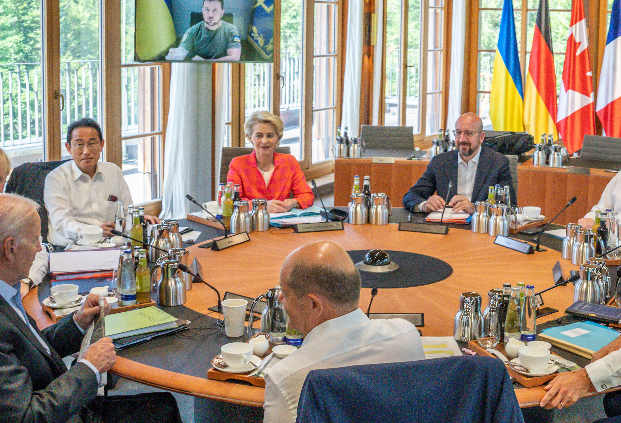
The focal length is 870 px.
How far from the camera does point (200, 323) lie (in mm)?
3043

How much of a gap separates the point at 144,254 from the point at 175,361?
770mm

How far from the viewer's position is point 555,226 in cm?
473

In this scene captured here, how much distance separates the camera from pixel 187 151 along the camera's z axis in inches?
287

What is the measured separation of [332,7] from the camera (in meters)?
8.82

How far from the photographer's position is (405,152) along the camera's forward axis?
24.5ft

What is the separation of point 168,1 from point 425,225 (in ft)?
10.3

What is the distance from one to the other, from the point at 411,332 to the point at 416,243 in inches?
82.1

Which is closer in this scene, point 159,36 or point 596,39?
point 159,36

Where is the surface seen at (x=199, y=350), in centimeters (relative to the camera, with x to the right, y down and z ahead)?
(-35, 44, 278)

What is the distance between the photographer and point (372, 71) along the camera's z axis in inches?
359

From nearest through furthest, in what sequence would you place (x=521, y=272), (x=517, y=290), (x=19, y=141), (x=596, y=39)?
(x=517, y=290)
(x=521, y=272)
(x=19, y=141)
(x=596, y=39)

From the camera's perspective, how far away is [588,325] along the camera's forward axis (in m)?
2.94

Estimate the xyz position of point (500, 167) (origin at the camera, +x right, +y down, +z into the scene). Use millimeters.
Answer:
(1164, -267, 5271)

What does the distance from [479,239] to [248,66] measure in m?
4.25

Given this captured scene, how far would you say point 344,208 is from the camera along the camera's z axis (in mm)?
5230

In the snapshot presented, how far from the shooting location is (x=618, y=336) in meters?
2.79

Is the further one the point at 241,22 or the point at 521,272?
the point at 241,22

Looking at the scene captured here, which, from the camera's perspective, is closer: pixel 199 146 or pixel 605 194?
pixel 605 194

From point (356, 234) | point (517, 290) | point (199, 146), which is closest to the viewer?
point (517, 290)

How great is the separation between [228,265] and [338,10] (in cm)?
558

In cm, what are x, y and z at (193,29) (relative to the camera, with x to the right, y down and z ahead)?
(-89, -140, 679)

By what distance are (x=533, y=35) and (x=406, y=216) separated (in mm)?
5151
